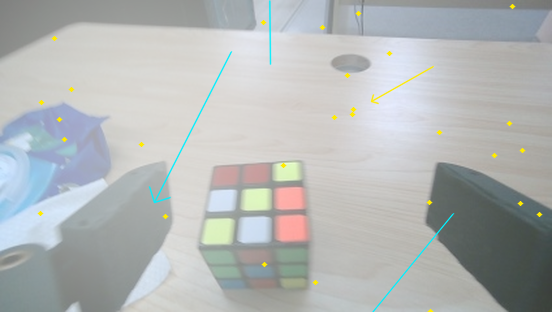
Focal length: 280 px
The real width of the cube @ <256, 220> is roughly 54 mm.
